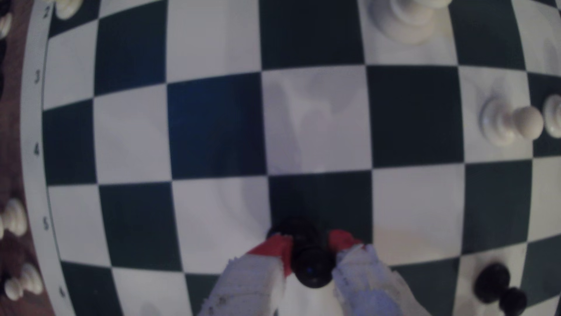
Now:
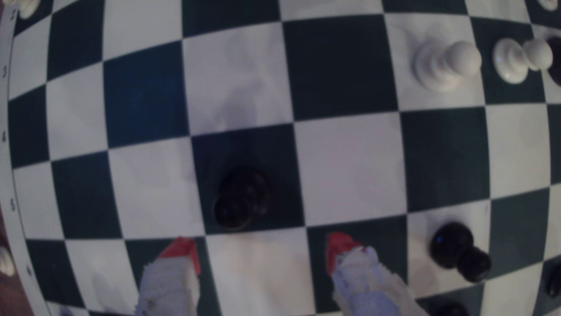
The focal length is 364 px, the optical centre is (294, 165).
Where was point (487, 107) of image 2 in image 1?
[534, 160]
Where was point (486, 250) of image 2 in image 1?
[519, 287]
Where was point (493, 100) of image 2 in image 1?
[539, 153]
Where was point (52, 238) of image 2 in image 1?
[96, 264]
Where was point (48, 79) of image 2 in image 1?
[96, 94]
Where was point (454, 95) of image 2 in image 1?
[510, 148]
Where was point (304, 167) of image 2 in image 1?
[378, 212]
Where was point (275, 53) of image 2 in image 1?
[358, 99]
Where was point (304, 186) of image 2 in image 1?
[376, 230]
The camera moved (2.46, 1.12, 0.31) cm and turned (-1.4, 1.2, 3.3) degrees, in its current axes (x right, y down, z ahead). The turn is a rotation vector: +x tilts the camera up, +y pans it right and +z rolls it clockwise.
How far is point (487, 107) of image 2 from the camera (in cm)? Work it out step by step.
Match in image 1: (534, 160)
Lens distortion: too large to triangulate
Depth by eye ≈ 11.9 cm
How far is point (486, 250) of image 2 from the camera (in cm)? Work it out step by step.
Match in image 1: (519, 287)
Lens distortion: too large to triangulate
Depth by eye ≈ 12.5 cm
